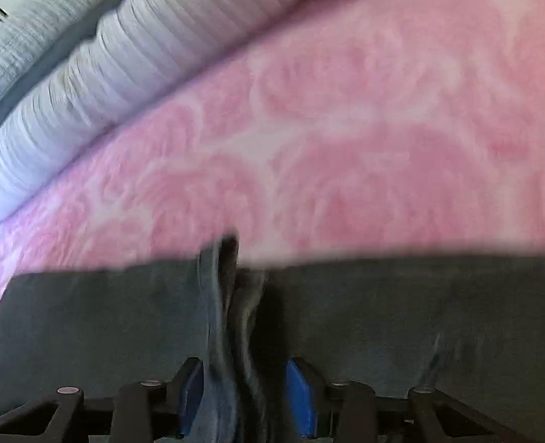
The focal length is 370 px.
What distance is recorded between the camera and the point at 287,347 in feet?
0.51

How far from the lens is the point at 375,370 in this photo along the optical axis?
0.14 m

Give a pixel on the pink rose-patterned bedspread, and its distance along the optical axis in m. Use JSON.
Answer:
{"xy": [343, 128], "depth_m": 0.247}

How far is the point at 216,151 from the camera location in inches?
11.62

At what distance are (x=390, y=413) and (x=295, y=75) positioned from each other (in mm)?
277

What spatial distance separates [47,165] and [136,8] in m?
0.22

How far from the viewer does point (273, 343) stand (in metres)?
0.16

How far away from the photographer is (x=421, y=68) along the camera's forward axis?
237mm

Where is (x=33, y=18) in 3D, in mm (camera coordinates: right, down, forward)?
(-309, -293, 372)

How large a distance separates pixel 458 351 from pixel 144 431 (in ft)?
0.40

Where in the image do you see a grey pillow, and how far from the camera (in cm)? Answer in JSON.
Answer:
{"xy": [40, 42], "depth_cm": 37.7}

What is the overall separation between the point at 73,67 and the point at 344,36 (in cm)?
28.6

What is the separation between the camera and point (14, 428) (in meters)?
0.06

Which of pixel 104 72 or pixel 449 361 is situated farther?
pixel 104 72

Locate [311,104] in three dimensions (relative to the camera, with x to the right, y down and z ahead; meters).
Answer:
(0.031, -0.089, 0.272)

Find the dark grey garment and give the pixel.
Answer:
[444, 320]

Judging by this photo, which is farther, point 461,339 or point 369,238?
point 369,238

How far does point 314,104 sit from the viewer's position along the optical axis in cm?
27.1

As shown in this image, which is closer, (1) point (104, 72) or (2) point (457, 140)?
(2) point (457, 140)

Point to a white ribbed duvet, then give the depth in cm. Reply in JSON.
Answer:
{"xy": [50, 138], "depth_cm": 37.8}

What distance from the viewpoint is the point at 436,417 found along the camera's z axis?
2.69 inches
